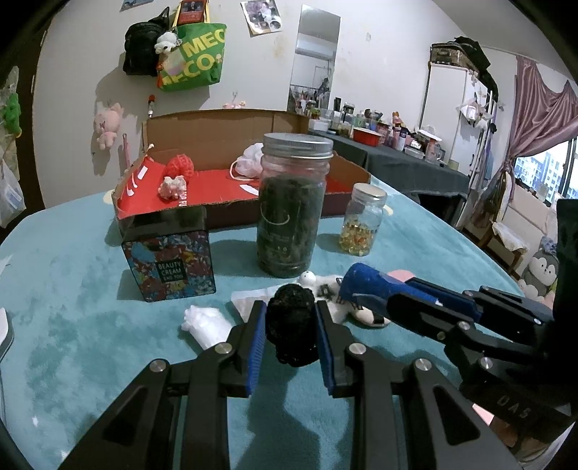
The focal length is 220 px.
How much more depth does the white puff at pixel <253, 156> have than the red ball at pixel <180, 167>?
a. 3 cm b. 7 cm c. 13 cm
b. 7 cm
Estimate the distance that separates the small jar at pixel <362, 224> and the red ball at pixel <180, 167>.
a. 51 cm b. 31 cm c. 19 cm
b. 31 cm
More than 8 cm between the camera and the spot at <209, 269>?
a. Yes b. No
a. Yes
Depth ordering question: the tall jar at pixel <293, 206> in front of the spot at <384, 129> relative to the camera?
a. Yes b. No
a. Yes
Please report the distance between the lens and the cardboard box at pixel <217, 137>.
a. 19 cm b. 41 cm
b. 41 cm
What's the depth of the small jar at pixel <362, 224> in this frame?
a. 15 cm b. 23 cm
b. 23 cm
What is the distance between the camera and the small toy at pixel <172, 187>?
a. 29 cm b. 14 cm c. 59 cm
a. 29 cm
